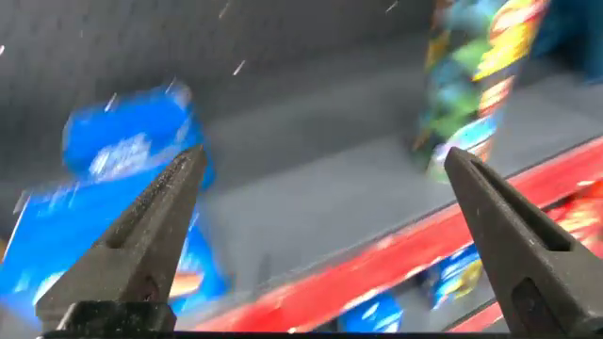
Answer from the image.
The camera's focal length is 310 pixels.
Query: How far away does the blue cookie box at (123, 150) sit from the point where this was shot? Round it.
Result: 11 inches.
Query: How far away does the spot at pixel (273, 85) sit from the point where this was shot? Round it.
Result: 19 inches.
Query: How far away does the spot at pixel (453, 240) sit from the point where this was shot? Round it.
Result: 11 inches.
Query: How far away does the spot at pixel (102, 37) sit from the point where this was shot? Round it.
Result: 14 inches.
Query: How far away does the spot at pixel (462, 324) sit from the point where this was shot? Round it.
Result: 25 inches.
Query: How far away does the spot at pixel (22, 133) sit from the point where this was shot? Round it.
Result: 15 inches.
